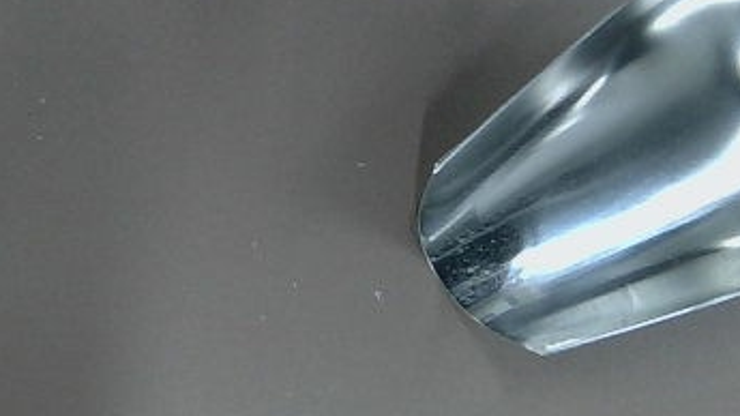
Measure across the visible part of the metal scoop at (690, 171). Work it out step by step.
Actual span ≈ 9.4 cm
Edge pixels: (631, 1), (733, 295)
Span in the image = √((733 - 631)² + (295 - 1)²) = 311 px
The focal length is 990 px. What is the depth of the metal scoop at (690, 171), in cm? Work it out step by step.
Distance from the camera = focal length × actual span / span in the image = 990 × 9.4 / 311 = 29.9 cm
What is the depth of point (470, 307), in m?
0.315
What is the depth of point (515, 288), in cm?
31.0
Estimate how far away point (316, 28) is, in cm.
31.8
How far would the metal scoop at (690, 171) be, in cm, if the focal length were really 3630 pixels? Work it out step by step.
Distance from the camera = focal length × actual span / span in the image = 3630 × 9.4 / 311 = 109.7 cm
